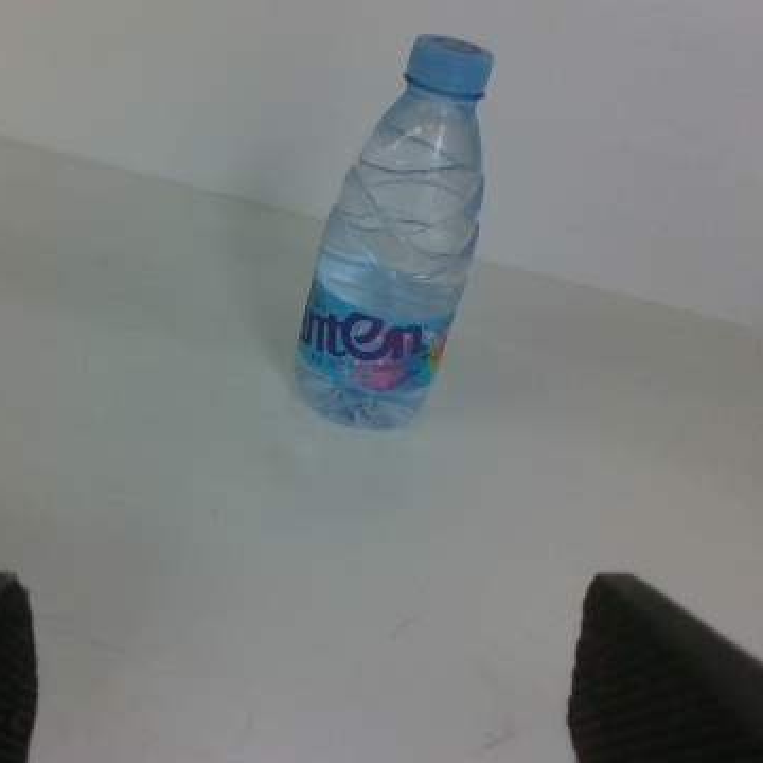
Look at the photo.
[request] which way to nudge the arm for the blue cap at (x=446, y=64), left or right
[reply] right
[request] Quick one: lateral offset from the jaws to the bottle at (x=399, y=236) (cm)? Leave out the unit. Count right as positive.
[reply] +4.7
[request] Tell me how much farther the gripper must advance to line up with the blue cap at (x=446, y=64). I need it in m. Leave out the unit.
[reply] 0.273
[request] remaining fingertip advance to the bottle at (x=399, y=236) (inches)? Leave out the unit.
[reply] 10.9
